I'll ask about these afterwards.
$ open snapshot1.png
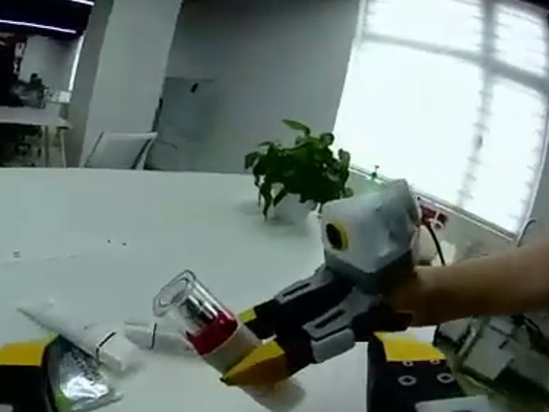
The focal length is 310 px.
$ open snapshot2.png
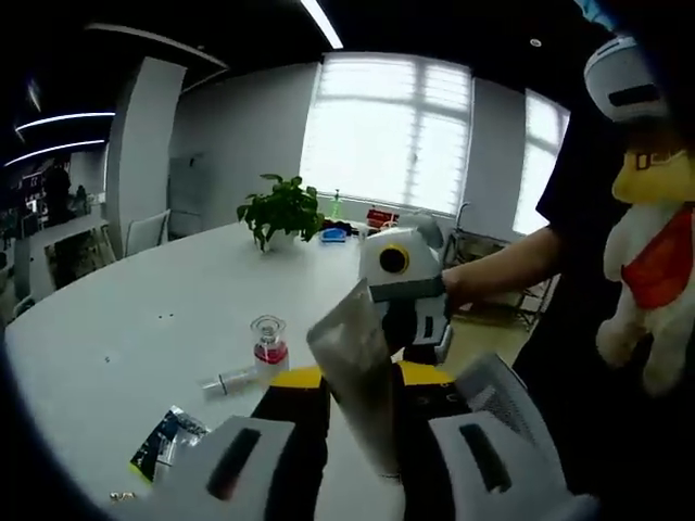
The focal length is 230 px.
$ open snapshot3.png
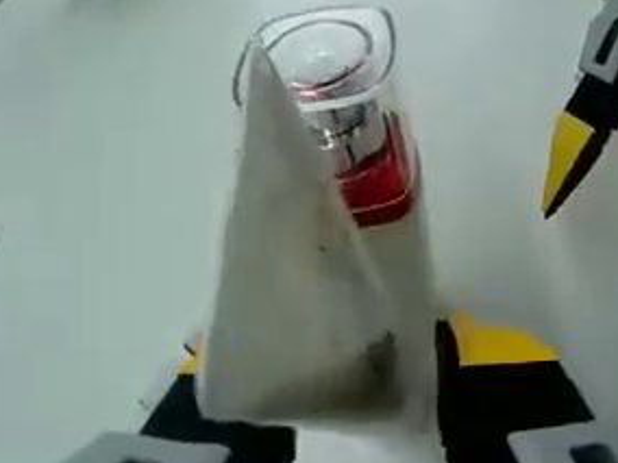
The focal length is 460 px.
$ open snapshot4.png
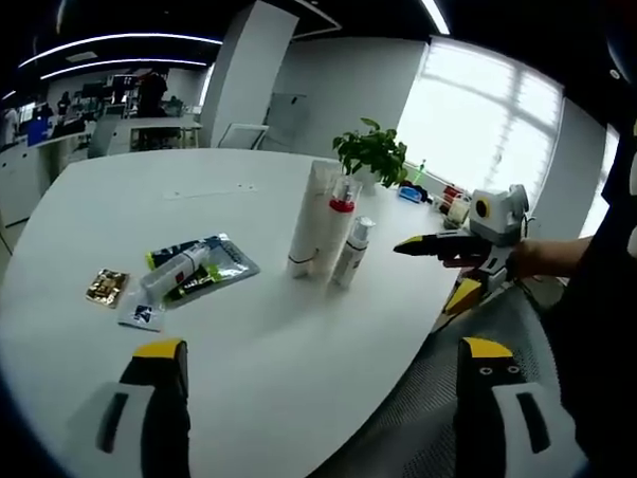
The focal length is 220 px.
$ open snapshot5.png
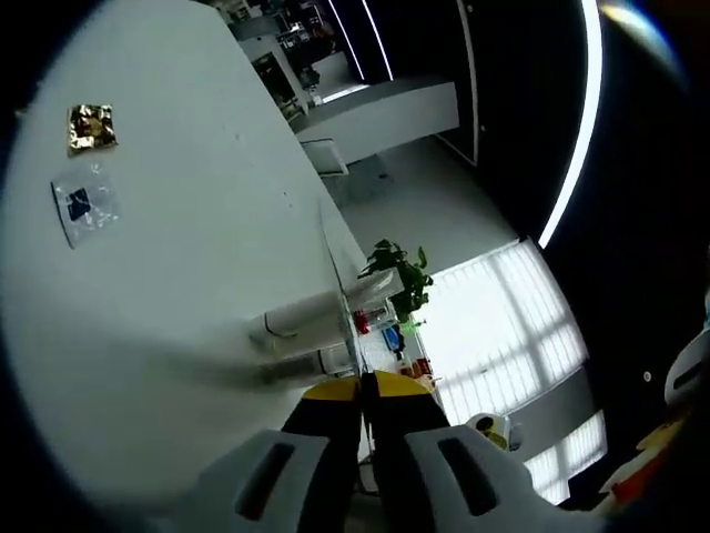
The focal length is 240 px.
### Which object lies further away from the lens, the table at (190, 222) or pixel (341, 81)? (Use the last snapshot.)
That's pixel (341, 81).

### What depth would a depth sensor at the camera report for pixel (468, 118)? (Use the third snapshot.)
It's 0.29 m away.

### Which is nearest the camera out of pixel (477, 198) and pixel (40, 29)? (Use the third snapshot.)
Pixel (477, 198) is closest.

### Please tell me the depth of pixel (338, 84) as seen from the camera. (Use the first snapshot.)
The depth is 2.49 m.

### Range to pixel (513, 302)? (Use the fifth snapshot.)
Around 2.16 m.

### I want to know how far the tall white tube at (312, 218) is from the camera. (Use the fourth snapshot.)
It's about 0.31 m away.

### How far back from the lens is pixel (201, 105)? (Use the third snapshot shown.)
0.38 m from the camera.

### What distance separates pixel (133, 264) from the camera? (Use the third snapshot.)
Roughly 0.30 m.

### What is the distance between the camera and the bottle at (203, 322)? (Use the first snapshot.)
That's 0.20 m.

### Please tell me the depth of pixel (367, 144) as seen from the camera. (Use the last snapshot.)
Maybe 2.77 m.

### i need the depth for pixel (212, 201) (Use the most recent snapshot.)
About 0.26 m from the camera.

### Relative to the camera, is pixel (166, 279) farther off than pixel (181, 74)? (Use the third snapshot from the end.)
No.

